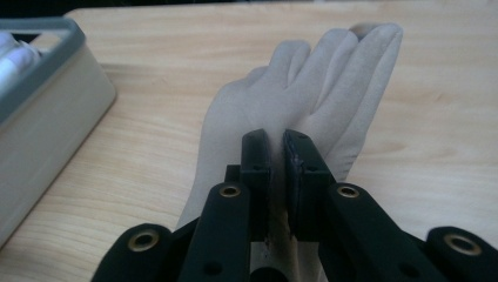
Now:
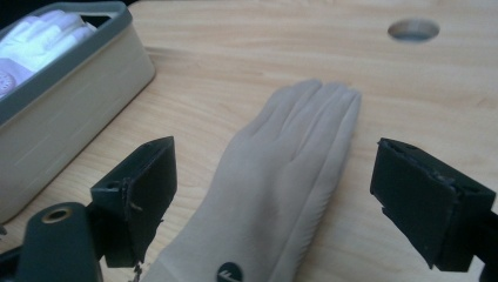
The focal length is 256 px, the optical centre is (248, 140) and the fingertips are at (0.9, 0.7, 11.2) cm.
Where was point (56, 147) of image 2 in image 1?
[13, 196]
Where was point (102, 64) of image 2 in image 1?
[57, 92]
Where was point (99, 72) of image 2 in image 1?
[54, 102]
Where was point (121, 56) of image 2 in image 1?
[78, 81]
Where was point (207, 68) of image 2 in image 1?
[175, 84]
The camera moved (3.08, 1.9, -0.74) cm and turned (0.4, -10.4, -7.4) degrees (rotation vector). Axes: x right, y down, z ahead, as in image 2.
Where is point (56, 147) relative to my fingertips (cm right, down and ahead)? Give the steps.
Same point in image 1: (13, 196)
Lens distortion: small
With the camera's turn undone = (13, 196) rotated by (-0.4, 10.4, 7.4) degrees = (82, 166)
Disparity in x = 82 − 56 = 26 px
Pixels from centre = 82 − 248 = -166 px
Depth = (focal length × move right − pixels from centre × move ahead) ÷ disparity = (256 × 3.08 − (-166) × (-0.74)) ÷ 26 = (788.48 − 122.84) ÷ 26 = 665.64 ÷ 26 = 25.6 cm
Right of the camera ≈ -19.4 cm
Down from the camera ≈ 0.7 cm
From the fingertips = (right, down, depth) − fingertips = (-19.4, 0.7, 25.6) − (0.9, 0.7, 11.2) = (-20.3, 0.0, 14.4) cm
Is that point where the fingertips would close? no
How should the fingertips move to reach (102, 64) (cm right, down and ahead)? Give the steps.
Same point in image 1: (57, 92)
Lens distortion: small
With the camera's turn undone = (57, 92) rotated by (-0.4, 10.4, 7.4) degrees = (128, 80)
Disparity in x = 128 − 102 = 26 px
Pixels from centre = 128 − 248 = -120 px
Depth = (focal length × move right − pixels from centre × move ahead) ÷ disparity = (256 × 3.08 − (-120) × (-0.74)) ÷ 26 = (788.48 − 88.8) ÷ 26 = 699.68 ÷ 26 = 26.9 cm
Right of the camera ≈ -15.5 cm
Down from the camera ≈ -8.1 cm
From the fingertips = (right, down, depth) − fingertips = (-15.5, -8.1, 26.9) − (0.9, 0.7, 11.2) = (-16.4, -8.8, 15.7) cm
Is that point where the fingertips would close? no
